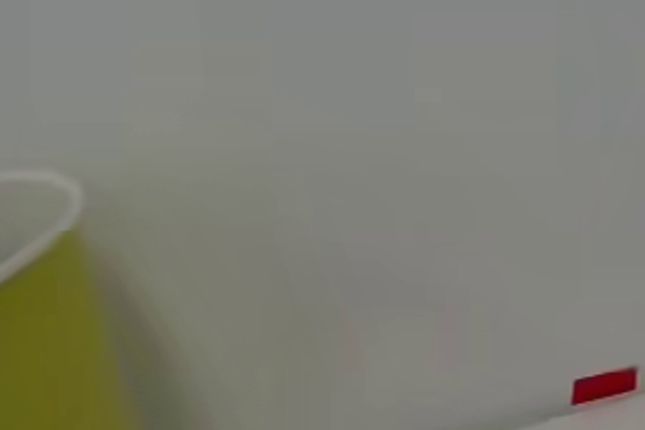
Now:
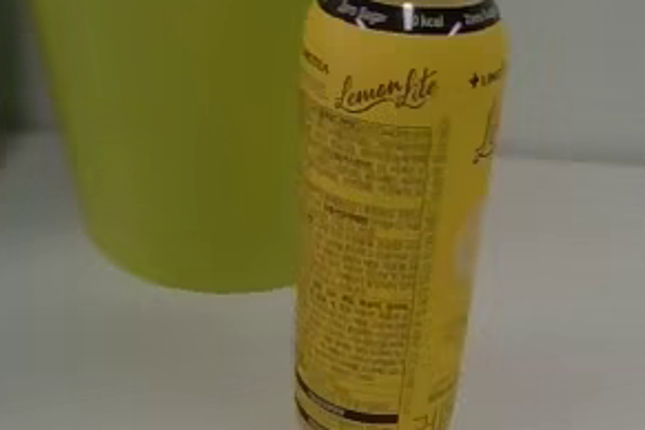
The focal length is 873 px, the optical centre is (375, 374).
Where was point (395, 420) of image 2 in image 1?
out of view
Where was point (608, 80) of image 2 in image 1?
[388, 381]
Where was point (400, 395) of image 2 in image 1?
out of view
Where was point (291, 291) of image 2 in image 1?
out of view
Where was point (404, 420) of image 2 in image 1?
out of view
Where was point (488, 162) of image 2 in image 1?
out of view
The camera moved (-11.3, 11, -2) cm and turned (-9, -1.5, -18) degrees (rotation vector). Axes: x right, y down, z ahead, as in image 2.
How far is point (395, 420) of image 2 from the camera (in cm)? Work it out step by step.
In image 1: out of view, so can't triangulate
Estimated depth ≈ 32.0 cm
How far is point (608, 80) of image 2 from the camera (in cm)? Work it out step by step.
In image 1: (388, 381)
Lens distortion: small
With the camera's turn undone = (388, 381) rotated by (9, 1.5, 18) degrees = (430, 252)
Disparity in x = 430 - 608 = -178 px
Pixels from centre = 430 - 375 = 55 px
Depth = (focal length * move right - pixels from centre * move ahead) / disparity = (873 * (-11.3) - 55 * (-2)) / (-178) = (-9864.9 - (-110)) / (-178) = -9754.9 / (-178) = 54.8 cm
